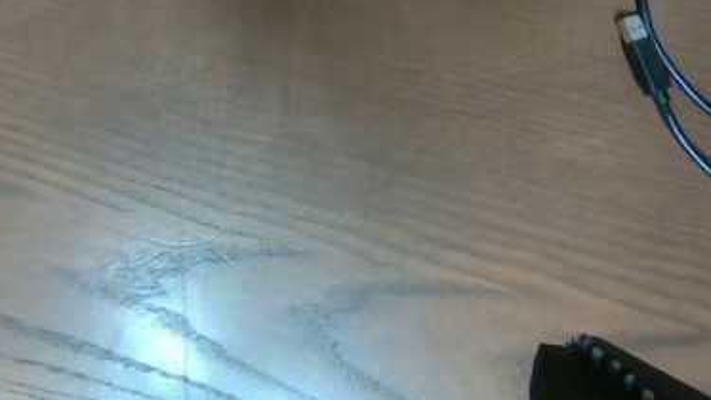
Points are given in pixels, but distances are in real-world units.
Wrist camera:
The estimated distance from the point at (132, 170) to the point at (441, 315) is 174 mm.
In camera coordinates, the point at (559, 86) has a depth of 327 mm.
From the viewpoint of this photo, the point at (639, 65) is 330 mm away.
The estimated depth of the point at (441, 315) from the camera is 332 mm.
